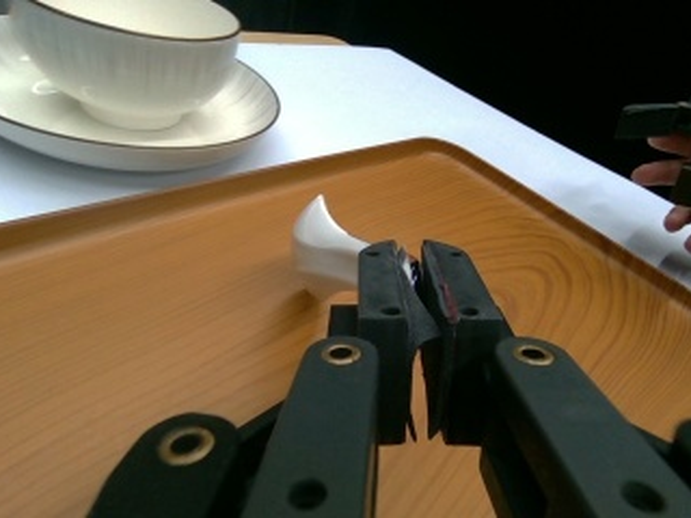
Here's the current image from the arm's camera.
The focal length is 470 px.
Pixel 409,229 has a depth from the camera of 13.2 inches.
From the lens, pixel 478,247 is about 13.6 inches away.
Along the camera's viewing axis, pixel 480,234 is 14.3 inches out.
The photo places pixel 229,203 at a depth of 11.8 inches.
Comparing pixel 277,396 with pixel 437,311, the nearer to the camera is pixel 437,311.
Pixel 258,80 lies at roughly 15.2 inches from the camera.
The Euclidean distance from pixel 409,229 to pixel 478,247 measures 2.2 inches.
